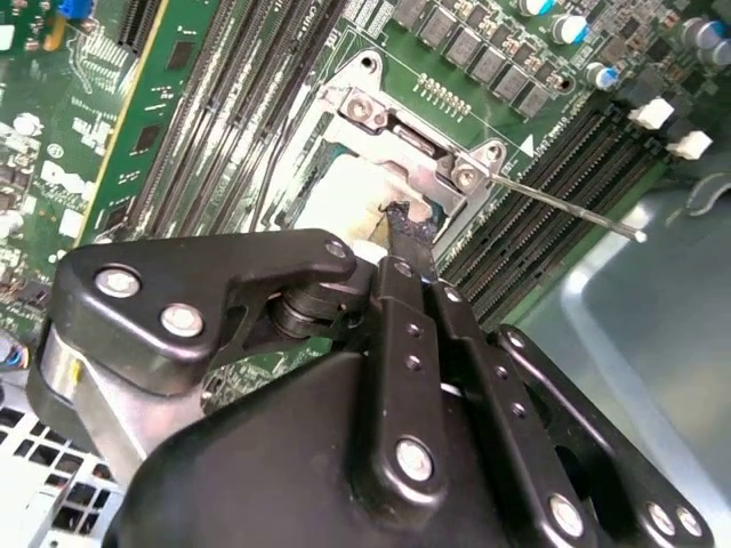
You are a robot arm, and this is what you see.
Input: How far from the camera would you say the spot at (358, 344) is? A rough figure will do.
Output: Roughly 10 cm.
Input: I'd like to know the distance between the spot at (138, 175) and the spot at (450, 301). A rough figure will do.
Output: Just about 12 cm.
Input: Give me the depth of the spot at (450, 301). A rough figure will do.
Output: Around 12 cm.
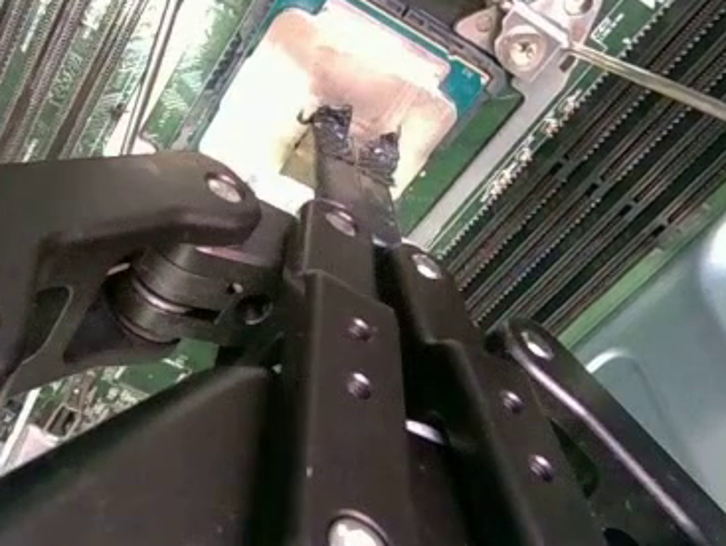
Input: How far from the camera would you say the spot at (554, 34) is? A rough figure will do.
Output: Roughly 15 cm.
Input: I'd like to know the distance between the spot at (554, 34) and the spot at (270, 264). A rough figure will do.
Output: Just about 8 cm.
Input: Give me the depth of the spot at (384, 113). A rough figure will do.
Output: Around 16 cm.
